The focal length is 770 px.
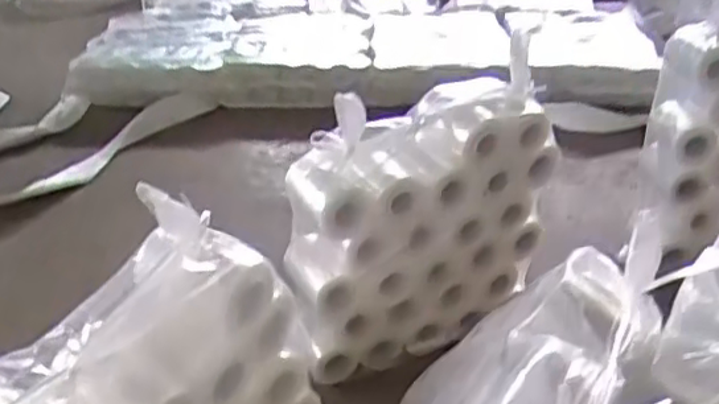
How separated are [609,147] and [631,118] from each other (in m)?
0.106

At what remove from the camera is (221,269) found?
0.649m

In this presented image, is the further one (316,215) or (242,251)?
(316,215)

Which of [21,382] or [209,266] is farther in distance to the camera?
[209,266]

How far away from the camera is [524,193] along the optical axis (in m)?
1.070

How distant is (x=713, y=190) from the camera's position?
1253 mm

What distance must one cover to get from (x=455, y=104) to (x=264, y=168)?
0.836 metres

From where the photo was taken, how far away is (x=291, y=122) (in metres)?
1.885

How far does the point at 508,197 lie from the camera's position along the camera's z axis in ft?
3.476

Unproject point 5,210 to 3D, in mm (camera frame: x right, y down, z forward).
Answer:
(-722, 18, 1568)

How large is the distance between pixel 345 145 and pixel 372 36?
3.864 feet

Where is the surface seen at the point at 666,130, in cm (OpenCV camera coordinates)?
(49.6, -11.6, 123.9)

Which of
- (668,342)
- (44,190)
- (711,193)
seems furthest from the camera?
(44,190)

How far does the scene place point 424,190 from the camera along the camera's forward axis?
1.002 m

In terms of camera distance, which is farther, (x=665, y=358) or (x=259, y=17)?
(x=259, y=17)

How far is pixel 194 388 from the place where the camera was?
0.650 metres

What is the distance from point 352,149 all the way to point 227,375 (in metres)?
0.386

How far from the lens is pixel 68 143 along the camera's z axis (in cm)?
182.8

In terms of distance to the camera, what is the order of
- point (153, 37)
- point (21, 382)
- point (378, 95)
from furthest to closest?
1. point (153, 37)
2. point (378, 95)
3. point (21, 382)

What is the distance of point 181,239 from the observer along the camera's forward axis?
63.6 centimetres

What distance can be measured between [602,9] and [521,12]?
0.223 metres

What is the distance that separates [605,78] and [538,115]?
33.80 inches

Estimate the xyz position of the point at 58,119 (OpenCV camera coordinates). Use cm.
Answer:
(-74.0, -20.3, 188.8)
